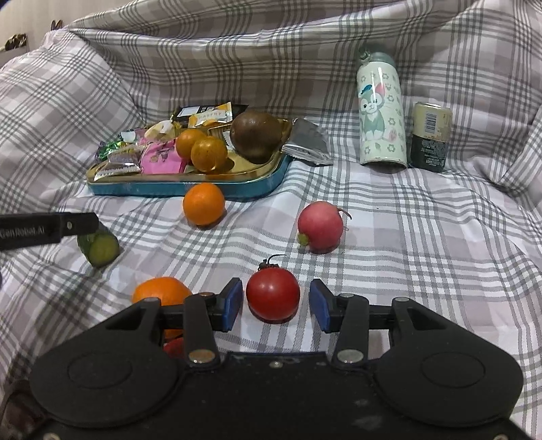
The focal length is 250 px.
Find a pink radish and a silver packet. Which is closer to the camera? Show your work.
Pink radish: at (320, 227), depth: about 18.7 cm
Silver packet: at (310, 142), depth: about 31.3 cm
Comparison: 18.7 < 31.3
Answer: pink radish
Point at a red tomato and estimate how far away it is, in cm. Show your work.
Pixel: (272, 293)
Opposite edges: (247, 303), (297, 280)
Size in pixels = sqrt((297 - 247)^2 + (303 - 280)^2) = 55 px
Real size: about 3.4 cm
Depth = focal length * real size / size in pixels = 250 * 3.4 / 55 = 15.5 cm
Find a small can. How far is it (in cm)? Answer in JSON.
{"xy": [430, 135], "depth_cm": 27.4}
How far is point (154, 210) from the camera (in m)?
0.253
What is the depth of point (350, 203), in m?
0.247
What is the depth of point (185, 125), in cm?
38.5
